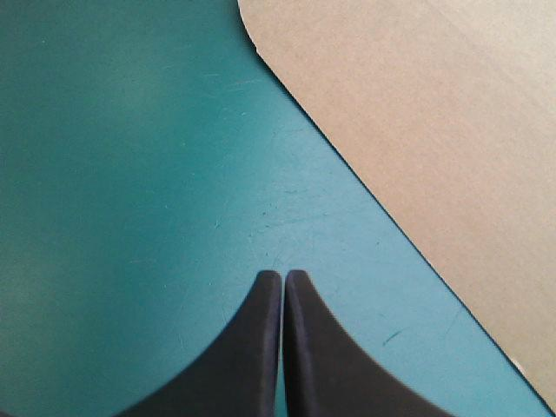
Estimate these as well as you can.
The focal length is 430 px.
<question>Tell me if pixel 199,334 is farther away than the lid at 434,130. Write 1 for yes and 0 for no.</question>
<answer>0</answer>
<question>Tell me if pixel 310,373 is farther away than pixel 72,159. Write 1 for yes and 0 for no.</question>
<answer>0</answer>
<question>Tell me if pixel 446,326 is farther away than pixel 203,200. Write 1 for yes and 0 for no.</question>
<answer>0</answer>
<question>How far into the scene is pixel 15,388, counting from the camera?</question>
<answer>21.8 centimetres</answer>
